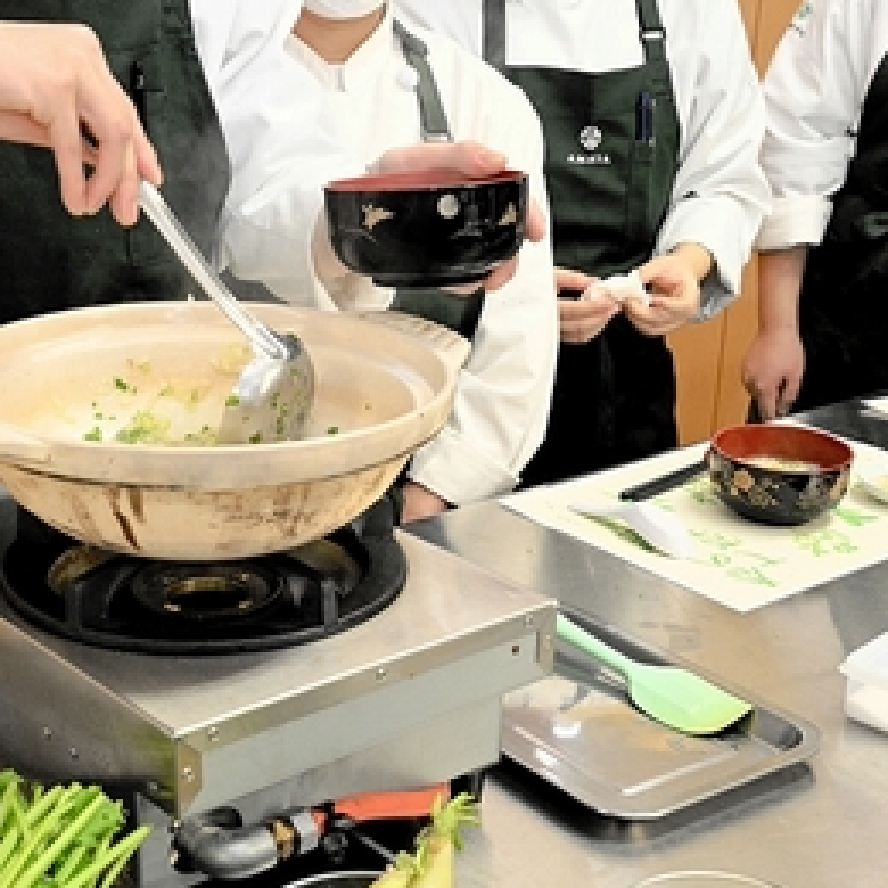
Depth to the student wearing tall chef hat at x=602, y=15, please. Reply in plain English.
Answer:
From the lens, the student wearing tall chef hat at x=602, y=15 is about 2.325 m away.
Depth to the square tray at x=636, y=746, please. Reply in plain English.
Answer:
From the lens, the square tray at x=636, y=746 is about 1.506 m away.
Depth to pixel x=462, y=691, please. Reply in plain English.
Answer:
From the lens, pixel x=462, y=691 is about 1.367 m away.
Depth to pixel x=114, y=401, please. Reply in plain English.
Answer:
From the lens, pixel x=114, y=401 is about 1.457 m away.
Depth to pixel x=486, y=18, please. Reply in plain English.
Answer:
From the lens, pixel x=486, y=18 is about 2.302 m away.
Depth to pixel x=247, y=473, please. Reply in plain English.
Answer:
From the lens, pixel x=247, y=473 is about 1.263 m away.
